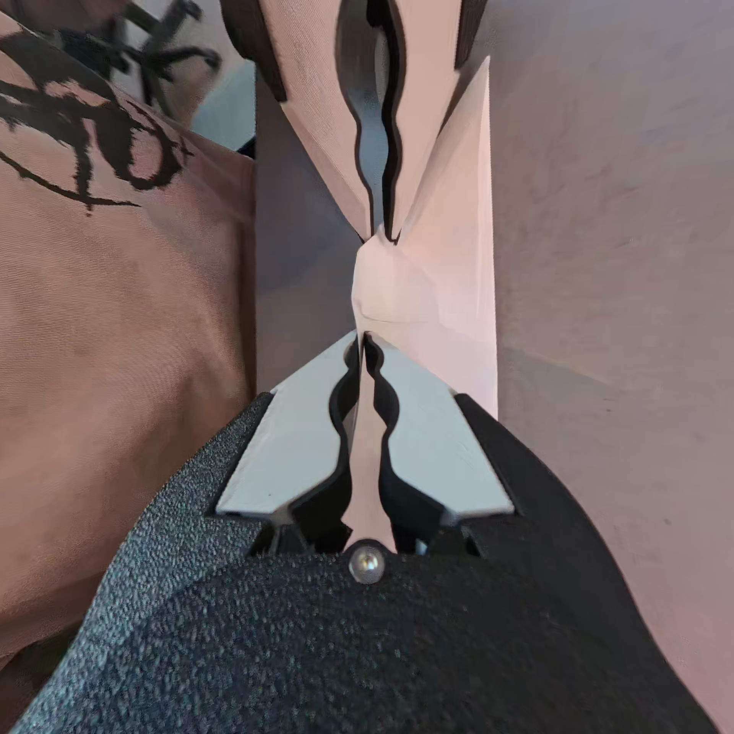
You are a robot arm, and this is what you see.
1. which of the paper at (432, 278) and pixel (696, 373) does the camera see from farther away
the paper at (432, 278)
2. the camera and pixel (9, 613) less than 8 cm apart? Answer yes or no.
no
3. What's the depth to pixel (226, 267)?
roughly 24.4 cm
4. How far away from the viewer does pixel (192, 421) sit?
roughly 23.5 cm
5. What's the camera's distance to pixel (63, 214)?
roughly 18.3 cm
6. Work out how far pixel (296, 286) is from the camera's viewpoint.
roughly 21.9 cm
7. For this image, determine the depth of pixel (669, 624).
roughly 10.6 cm
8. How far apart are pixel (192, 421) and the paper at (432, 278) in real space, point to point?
roughly 20.3 cm
